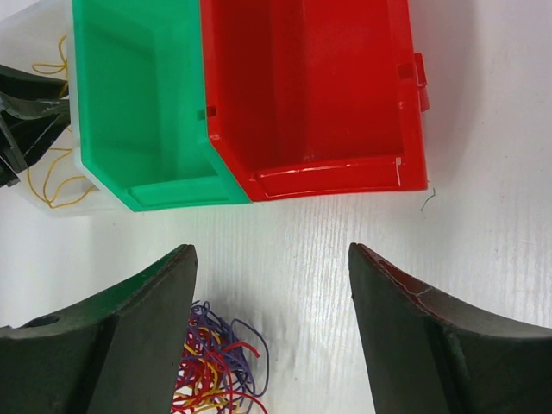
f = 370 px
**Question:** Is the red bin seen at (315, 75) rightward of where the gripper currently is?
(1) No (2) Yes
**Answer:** (2) Yes

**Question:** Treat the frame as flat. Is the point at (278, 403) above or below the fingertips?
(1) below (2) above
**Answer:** (1) below

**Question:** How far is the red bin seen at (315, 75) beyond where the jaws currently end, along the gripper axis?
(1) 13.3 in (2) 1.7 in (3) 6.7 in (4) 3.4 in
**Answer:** (3) 6.7 in

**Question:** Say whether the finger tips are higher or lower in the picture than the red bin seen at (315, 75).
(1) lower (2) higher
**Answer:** (1) lower

